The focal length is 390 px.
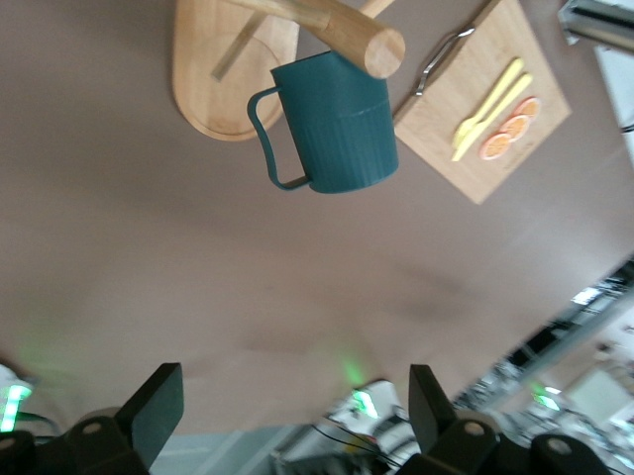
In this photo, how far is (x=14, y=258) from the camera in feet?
1.604

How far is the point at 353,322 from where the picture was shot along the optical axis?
0.934 meters

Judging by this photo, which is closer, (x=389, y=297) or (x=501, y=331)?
(x=389, y=297)

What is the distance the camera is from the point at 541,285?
128.3 cm

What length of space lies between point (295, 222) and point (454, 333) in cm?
83.5

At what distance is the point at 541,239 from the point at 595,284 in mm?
674

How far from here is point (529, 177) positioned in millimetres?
840

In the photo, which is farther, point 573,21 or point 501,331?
point 501,331

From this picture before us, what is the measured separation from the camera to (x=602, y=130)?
838 mm

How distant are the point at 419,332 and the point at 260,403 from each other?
19.39 inches

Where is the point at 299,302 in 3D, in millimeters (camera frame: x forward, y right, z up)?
(796, -42, -125)

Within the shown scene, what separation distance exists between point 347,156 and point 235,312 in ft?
1.763

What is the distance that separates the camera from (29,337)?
579 mm

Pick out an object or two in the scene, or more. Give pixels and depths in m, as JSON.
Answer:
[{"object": "cup", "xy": [337, 124], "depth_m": 0.254}]

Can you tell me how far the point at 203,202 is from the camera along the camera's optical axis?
21.59 inches

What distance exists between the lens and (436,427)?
115 mm

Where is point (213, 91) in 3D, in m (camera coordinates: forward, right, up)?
(0.445, -0.124, 0.175)

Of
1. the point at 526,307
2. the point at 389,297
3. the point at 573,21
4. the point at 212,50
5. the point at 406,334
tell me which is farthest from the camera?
the point at 526,307
